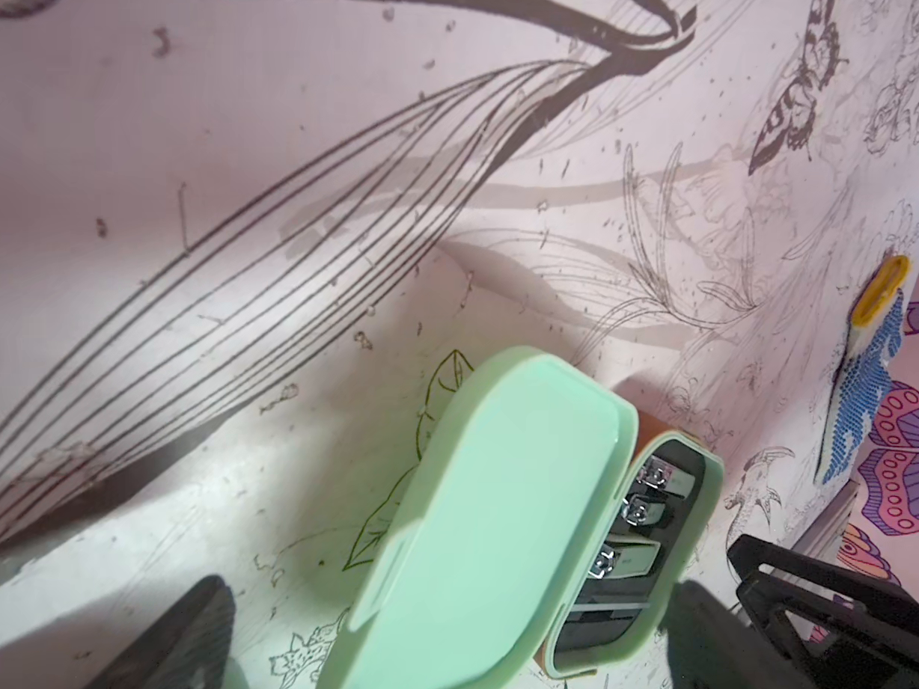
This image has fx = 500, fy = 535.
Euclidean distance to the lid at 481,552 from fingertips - 50 mm.
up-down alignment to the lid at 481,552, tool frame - 31 mm down.
